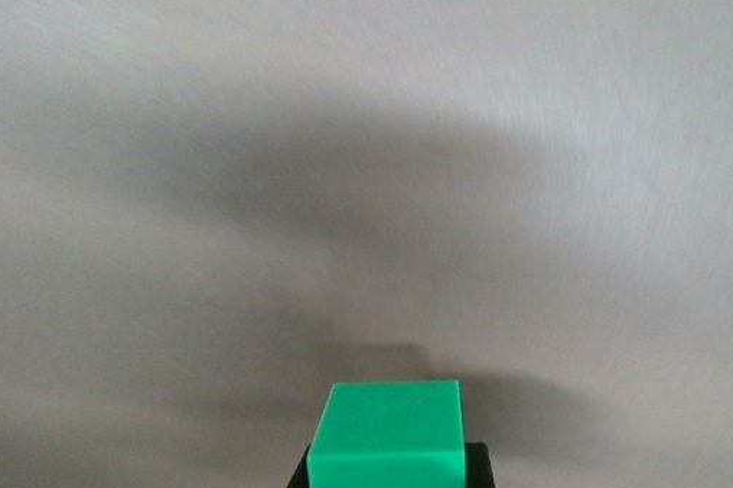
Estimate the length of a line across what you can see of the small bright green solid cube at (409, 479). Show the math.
True size ≈ 3.5 cm
Edge pixels: (311, 482), (465, 478)
Size in pixels = √((465 - 311)² + (482 - 478)²) = 154 px
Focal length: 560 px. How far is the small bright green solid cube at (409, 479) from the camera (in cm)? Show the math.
Distance from the camera = focal length · true size / size in pixels = 560 · 3.5 / 154 = 12.7 cm
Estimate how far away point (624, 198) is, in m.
0.168
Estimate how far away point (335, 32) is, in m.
0.161
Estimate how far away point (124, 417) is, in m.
0.193
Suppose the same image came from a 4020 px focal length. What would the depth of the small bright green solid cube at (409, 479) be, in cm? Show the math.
Distance from the camera = focal length · true size / size in pixels = 4020 · 3.5 / 154 = 91.4 cm
